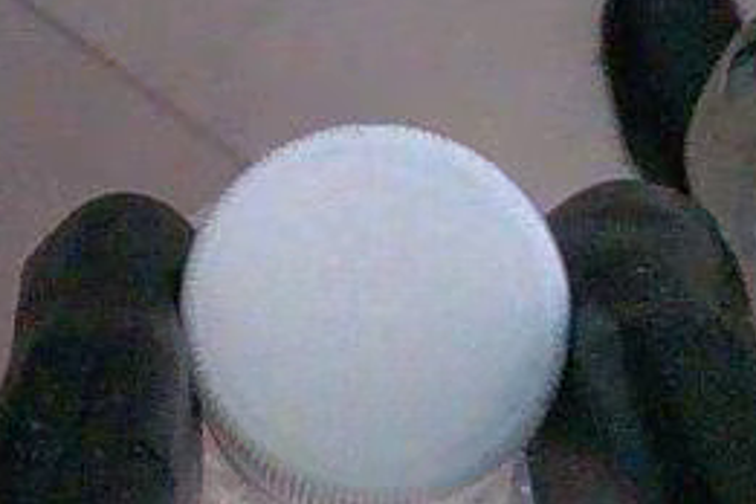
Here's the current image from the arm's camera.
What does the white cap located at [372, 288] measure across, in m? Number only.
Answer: 0.028
